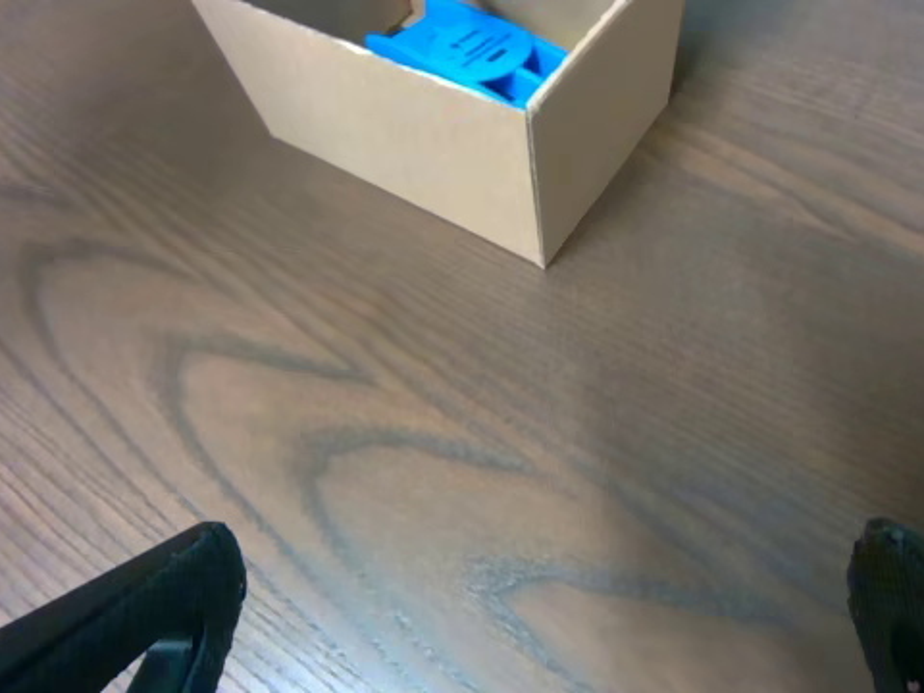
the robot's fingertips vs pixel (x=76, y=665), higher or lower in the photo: higher
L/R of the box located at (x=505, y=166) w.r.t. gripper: left
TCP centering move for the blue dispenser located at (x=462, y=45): 5 cm to the left, 8 cm up
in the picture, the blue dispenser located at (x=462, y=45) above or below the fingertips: above
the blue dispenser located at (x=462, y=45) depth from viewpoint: 34 cm
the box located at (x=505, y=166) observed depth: 26 cm
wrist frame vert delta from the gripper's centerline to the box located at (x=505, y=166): 3 cm up
